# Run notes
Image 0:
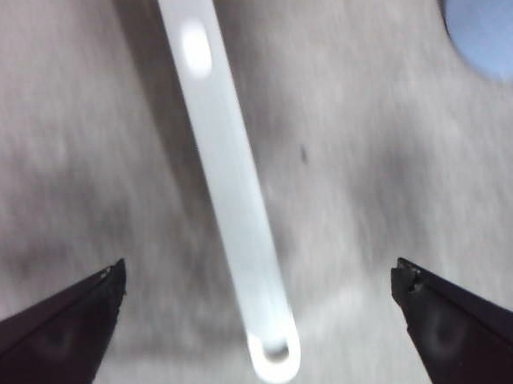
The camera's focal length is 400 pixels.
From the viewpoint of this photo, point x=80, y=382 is 103 millimetres away.
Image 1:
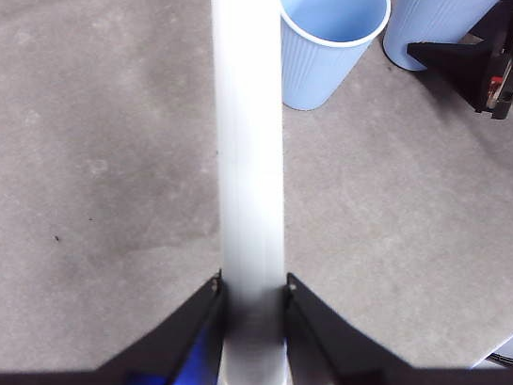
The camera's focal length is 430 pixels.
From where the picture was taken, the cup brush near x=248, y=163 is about 113 millimetres away.
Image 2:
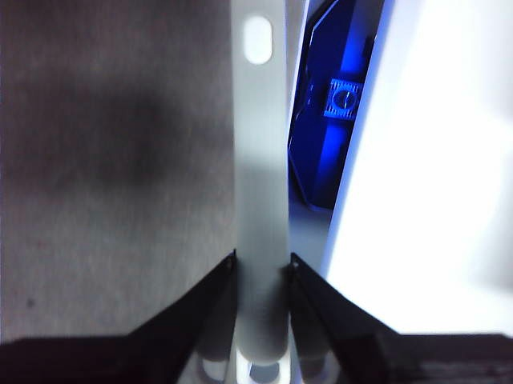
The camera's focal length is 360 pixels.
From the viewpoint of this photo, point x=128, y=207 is 233 millimetres away.
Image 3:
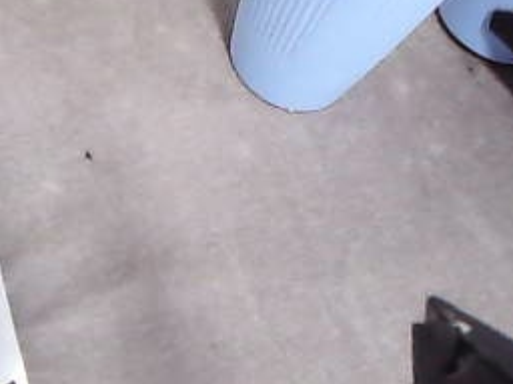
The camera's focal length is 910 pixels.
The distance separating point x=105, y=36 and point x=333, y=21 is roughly 108 millimetres.
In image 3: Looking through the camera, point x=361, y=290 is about 367 millimetres away.
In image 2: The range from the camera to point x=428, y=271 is 240 millimetres.
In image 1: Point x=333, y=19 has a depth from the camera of 369 millimetres.
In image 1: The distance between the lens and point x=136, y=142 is 372 millimetres.
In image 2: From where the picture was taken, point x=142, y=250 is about 239 millimetres away.
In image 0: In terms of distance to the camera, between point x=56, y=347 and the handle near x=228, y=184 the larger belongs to the handle near x=228, y=184.
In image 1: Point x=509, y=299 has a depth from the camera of 358 millimetres.
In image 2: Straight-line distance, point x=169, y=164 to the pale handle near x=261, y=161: 126 millimetres.
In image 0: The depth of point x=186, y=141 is 163 millimetres.
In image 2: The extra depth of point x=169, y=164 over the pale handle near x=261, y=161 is 112 millimetres.
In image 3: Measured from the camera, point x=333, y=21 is 331 millimetres away.
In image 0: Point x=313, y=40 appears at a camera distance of 168 millimetres.
